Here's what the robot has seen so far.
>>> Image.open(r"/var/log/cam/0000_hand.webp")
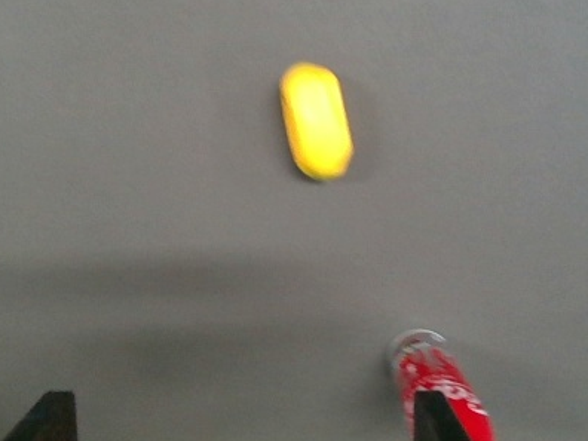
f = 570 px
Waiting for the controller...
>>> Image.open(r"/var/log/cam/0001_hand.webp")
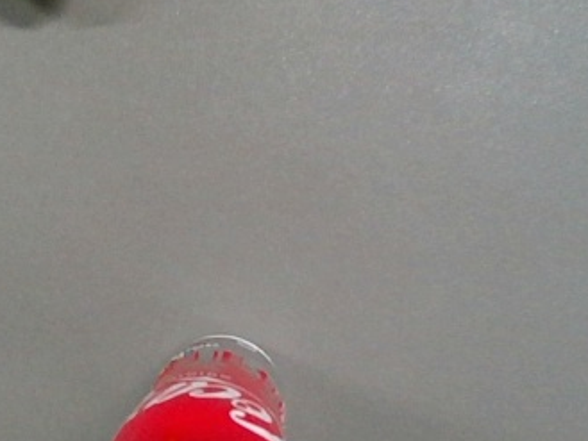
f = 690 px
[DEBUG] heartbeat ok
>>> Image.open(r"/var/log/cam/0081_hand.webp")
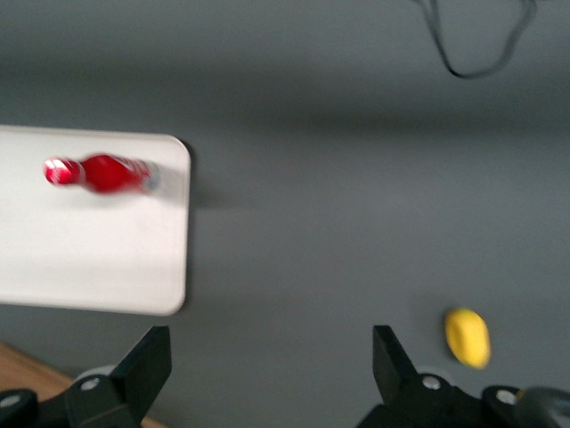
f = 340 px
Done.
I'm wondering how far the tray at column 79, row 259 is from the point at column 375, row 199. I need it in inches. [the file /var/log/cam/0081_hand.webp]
17.9in
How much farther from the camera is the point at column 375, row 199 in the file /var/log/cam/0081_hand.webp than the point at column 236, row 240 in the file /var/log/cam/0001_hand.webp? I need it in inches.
9.0in
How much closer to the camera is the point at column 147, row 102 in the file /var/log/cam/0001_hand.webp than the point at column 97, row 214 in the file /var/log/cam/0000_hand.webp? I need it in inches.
6.4in
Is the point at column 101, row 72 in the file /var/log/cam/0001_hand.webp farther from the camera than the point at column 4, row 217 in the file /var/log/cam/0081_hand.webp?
Nope
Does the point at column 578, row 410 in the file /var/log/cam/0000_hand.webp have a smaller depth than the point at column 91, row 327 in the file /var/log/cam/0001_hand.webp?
Nope
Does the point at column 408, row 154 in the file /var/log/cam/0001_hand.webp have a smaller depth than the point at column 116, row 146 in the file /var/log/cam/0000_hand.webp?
Yep
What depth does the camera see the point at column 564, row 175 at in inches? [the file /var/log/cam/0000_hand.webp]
17.4in
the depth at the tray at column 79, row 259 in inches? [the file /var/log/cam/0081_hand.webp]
20.3in
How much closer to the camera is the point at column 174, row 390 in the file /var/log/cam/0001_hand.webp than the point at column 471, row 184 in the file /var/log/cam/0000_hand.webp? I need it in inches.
10.6in
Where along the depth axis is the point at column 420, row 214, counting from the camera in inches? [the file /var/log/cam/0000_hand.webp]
17.6in
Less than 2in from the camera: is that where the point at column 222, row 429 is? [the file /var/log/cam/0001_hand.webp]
Nope
